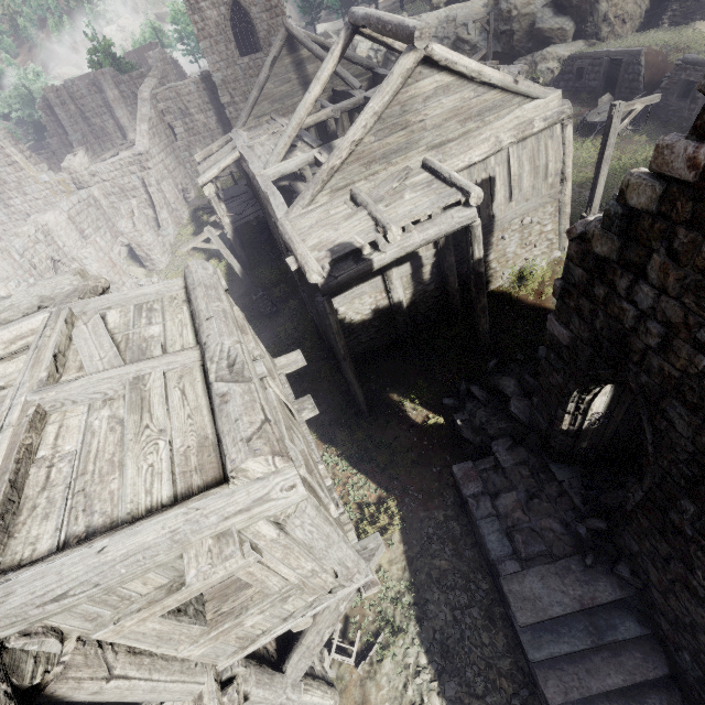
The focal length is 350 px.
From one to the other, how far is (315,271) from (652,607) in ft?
30.9

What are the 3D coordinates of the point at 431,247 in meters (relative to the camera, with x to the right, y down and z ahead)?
(2.64, -3.52, 11.80)

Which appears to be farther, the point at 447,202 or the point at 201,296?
the point at 447,202

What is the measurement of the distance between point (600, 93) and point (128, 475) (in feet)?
103

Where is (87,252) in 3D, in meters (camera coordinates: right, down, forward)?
(-13.35, -5.02, 17.77)

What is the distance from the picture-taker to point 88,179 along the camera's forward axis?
2473cm

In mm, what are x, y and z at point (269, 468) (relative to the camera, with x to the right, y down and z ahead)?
(-705, 985, 2988)

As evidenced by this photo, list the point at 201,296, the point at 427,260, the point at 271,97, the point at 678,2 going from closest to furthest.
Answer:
the point at 201,296
the point at 427,260
the point at 271,97
the point at 678,2

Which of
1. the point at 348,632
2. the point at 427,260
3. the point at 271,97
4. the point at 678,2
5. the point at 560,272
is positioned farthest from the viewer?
the point at 678,2

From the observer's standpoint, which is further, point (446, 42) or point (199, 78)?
point (446, 42)

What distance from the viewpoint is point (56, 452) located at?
3500mm

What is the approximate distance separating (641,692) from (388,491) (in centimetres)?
612

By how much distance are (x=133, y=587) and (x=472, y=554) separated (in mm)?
8193

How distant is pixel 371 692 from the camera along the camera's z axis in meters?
7.73

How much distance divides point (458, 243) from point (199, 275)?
9.26m

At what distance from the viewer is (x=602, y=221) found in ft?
16.2

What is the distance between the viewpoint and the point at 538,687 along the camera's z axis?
671cm

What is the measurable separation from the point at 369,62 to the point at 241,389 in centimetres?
2332

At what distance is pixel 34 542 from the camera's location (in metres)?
2.77

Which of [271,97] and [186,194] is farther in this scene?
[186,194]

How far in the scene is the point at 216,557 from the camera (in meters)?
2.68

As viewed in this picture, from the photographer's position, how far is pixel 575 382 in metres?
6.75

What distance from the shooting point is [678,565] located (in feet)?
18.1
